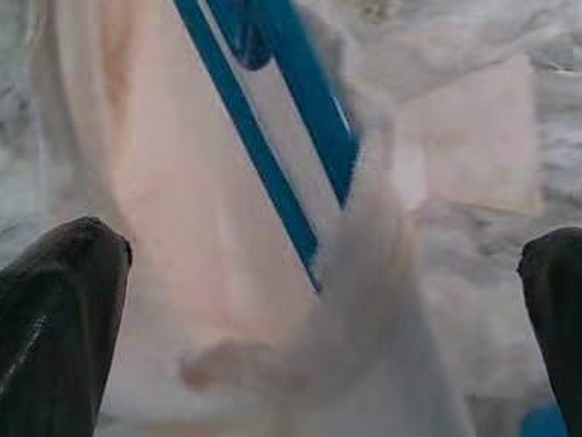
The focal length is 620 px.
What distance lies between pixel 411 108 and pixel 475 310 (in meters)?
0.34

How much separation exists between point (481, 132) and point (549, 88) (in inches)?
6.99

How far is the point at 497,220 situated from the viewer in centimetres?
95.8

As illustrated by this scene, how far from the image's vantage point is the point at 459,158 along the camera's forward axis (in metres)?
0.99

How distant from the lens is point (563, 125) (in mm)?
1058

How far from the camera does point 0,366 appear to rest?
6.1 centimetres

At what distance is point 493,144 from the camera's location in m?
1.01

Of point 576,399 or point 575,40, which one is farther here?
point 575,40

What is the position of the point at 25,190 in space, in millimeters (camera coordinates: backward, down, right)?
(-842, -38, -368)

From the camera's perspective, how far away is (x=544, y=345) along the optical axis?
0.314 ft

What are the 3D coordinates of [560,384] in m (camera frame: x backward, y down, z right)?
(-0.090, 0.024, 0.040)

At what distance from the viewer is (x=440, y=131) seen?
1001mm

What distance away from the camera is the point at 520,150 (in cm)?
101.9

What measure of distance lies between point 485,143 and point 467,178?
0.08m

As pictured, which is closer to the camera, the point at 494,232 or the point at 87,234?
the point at 87,234

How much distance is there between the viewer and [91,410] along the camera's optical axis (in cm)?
8.3

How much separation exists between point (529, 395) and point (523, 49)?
1.995 ft

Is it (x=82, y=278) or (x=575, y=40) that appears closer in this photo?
(x=82, y=278)

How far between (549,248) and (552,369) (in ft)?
0.06

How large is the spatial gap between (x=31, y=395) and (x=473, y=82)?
1076 millimetres

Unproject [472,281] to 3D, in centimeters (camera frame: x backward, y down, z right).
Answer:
(-91.1, 9.4, 26.9)
